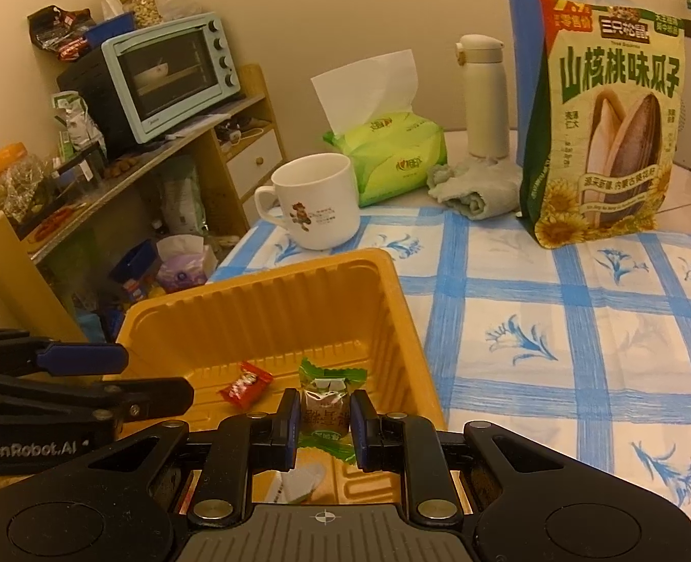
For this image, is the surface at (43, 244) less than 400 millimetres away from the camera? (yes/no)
No
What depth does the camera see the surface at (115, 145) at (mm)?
823 millimetres
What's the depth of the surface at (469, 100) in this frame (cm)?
50.6 centimetres
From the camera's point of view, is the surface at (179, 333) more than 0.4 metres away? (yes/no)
No
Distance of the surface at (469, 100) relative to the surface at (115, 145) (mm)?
845 millimetres
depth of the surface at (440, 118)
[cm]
101.5 centimetres
